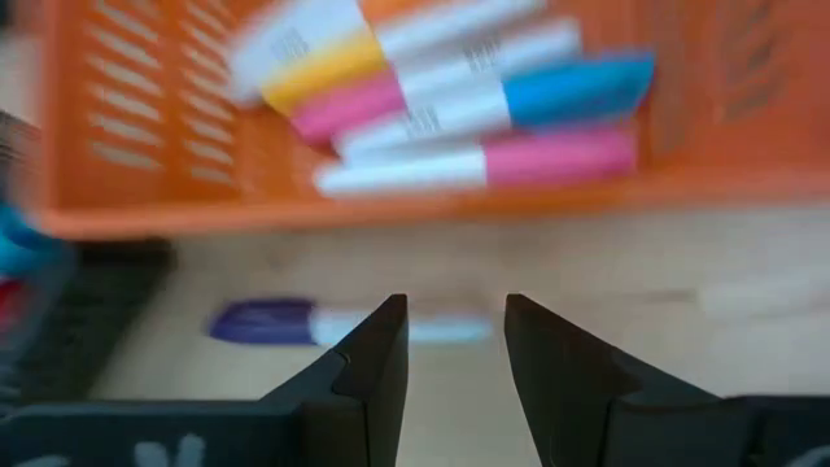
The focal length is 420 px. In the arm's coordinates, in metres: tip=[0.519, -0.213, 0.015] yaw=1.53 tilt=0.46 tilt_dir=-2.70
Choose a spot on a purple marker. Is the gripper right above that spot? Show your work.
Purple marker: at (266, 322)
Going straight down, the gripper lands at: (465, 300)
Offset right in the picture ≈ -0.060 m
Offset up in the picture ≈ -0.007 m
Picture right, in the arm's axes = (cos(yaw), sin(yaw)) = (cos(1.53), sin(1.53)) = (0.041, 0.999)
Picture up, in the arm's axes = (-sin(yaw), cos(yaw)) = (-0.999, 0.041)
Move = offset right × picture right + offset up × picture up = -0.060 × (0.041, 0.999) + (-0.007) × (-0.999, 0.041) = (0.005, -0.060) m
Goal = tip + move = (0.519, -0.213) + (0.005, -0.060) = (0.524, -0.273) m
Distance to move = √(0.005² + (-0.060)²) = 0.060 m
Lined up (within 0.02 m)? 0.060 ≥ 0.02, so no
